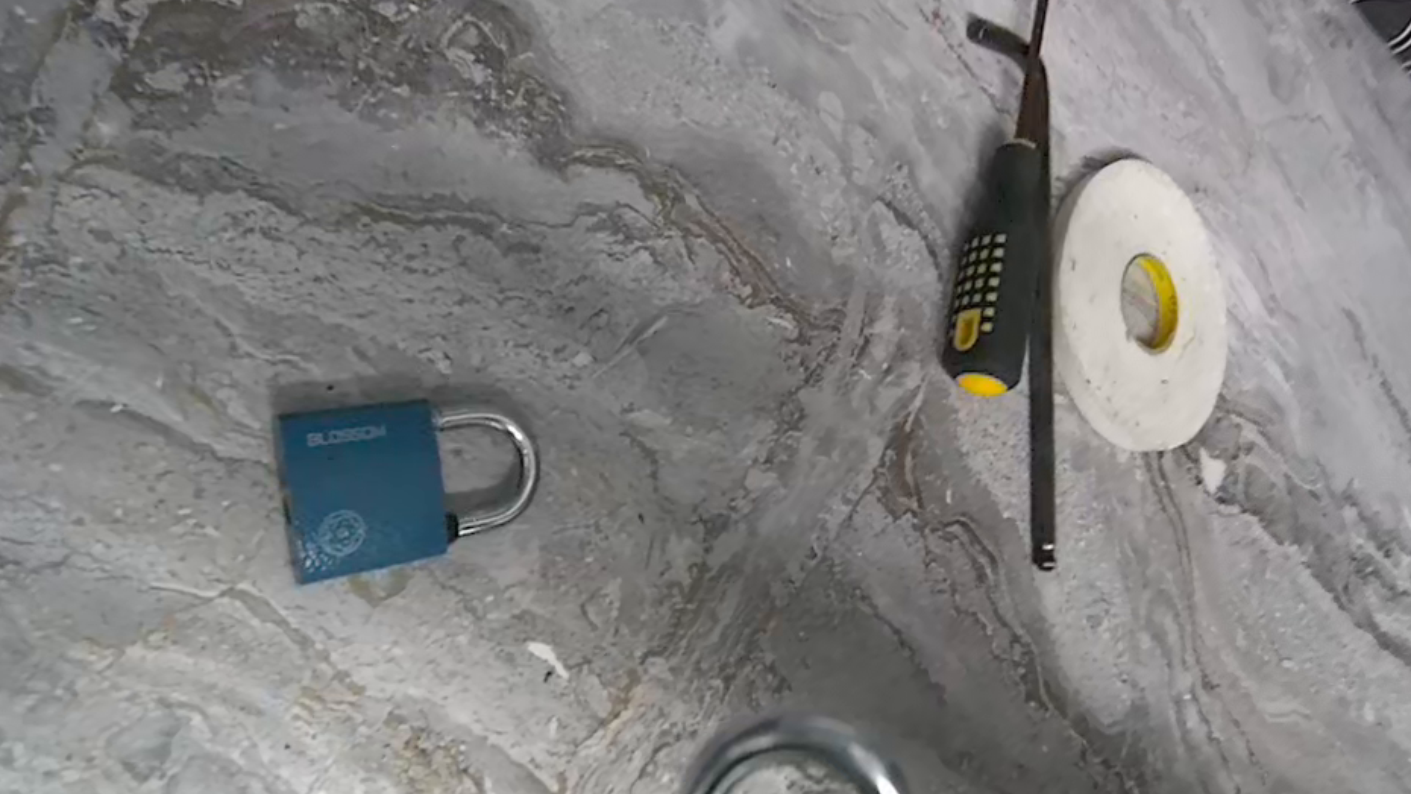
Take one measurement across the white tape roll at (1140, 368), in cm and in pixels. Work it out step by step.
Physical span ≈ 12.1 cm
Opposite edges: (1140, 160), (1140, 450)
Apparent span = 450 - 160 = 290 px
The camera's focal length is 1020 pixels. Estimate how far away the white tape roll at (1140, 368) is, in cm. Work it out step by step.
Distance from the camera = focal length * physical span / apparent span = 1020 * 12.1 / 290 = 42.6 cm
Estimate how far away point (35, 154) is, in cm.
22.2
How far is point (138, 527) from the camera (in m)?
0.23
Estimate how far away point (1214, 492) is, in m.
0.48
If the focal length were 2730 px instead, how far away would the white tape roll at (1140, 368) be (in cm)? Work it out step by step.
Distance from the camera = focal length * physical span / apparent span = 2730 * 12.1 / 290 = 113.9 cm
